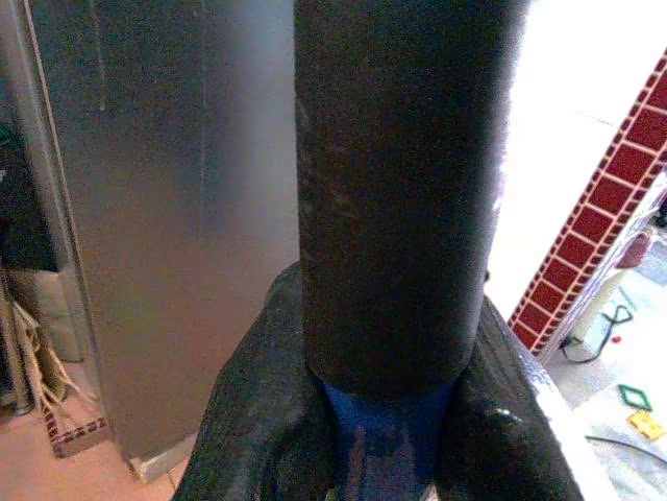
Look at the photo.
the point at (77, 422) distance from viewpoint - 81.0 cm.
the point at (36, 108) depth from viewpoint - 39.5 cm.
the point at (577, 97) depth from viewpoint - 60.1 cm.
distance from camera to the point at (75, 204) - 45.5 cm.
